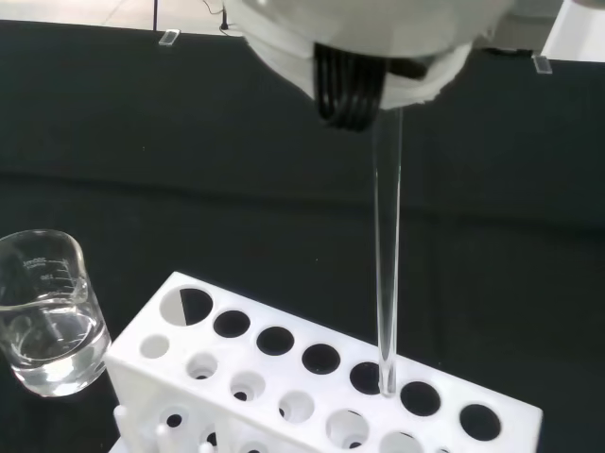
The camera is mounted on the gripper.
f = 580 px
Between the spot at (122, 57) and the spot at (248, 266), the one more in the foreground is the spot at (248, 266).
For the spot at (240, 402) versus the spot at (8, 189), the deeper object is the spot at (8, 189).
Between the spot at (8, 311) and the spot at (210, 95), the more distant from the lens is the spot at (210, 95).
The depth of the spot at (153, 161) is 23 inches.
